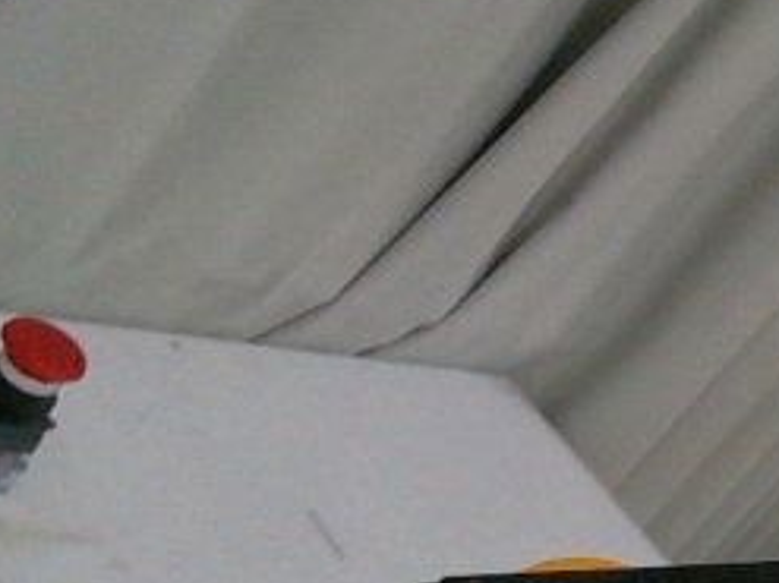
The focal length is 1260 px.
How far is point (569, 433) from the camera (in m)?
1.16
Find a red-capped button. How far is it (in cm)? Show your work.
Location: (39, 348)
Edges: (1, 332), (83, 373)
Apparent span = √((83 − 1)² + (373 − 332)²) = 92 px
Physical span ≈ 3.7 cm
Depth = focal length × physical span / apparent span = 1260 × 3.7 / 92 = 50.7 cm
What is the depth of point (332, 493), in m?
0.77
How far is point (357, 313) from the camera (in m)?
0.85
